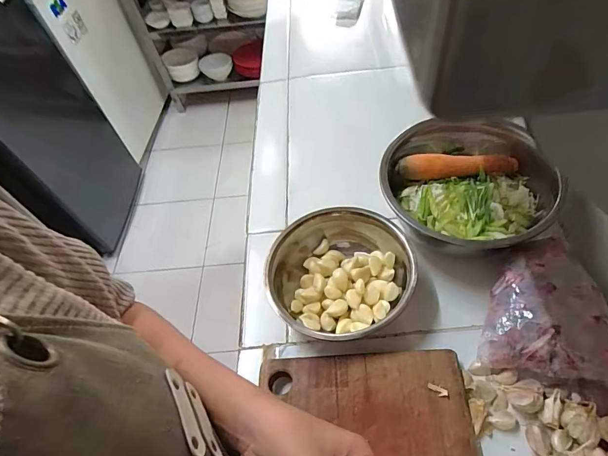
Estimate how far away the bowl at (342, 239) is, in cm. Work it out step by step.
Opposite edges: (263, 274), (417, 274)
True span ≈ 19.9 cm
Span in pixels = 417 - 263 = 154 px
Focal length ≈ 380 px
Depth = focal length · true span / span in pixels = 380 · 19.9 / 154 = 49.1 cm
